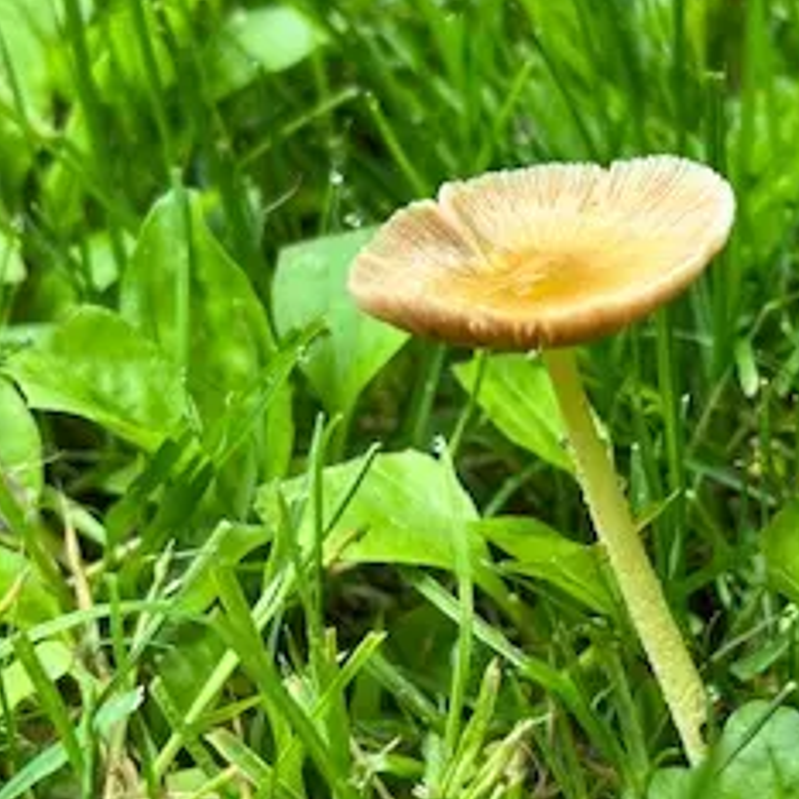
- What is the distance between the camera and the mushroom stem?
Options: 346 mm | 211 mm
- 346 mm
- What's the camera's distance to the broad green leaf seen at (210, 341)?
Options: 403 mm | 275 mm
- 403 mm
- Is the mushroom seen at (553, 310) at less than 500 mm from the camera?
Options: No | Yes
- Yes
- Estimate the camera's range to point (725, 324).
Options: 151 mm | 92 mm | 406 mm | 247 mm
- 406 mm
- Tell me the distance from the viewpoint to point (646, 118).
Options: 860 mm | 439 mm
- 439 mm
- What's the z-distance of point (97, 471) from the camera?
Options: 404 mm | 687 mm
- 404 mm
